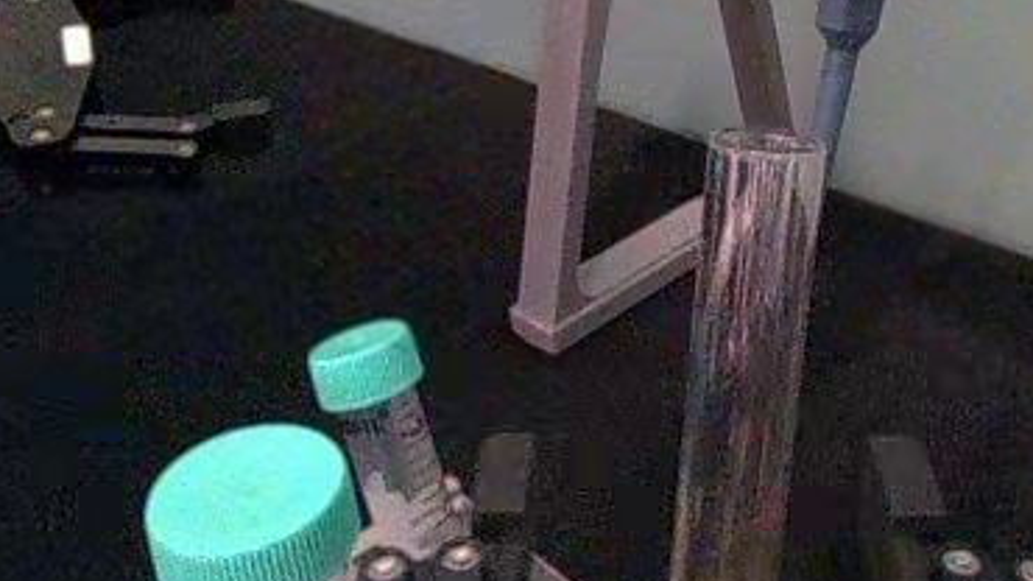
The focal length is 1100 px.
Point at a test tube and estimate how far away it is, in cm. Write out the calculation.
Pixel: (766, 177)
Edges: (687, 412), (795, 422)
Size in pixels = √((795 − 687)² + (422 − 412)²) = 108 px
Actual size ≈ 1.7 cm
Distance from the camera = focal length × actual size ÷ size in pixels = 1100 × 1.7 ÷ 108 = 17.3 cm
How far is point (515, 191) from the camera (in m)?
0.543
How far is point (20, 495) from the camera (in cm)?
36.3
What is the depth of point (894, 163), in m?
0.501
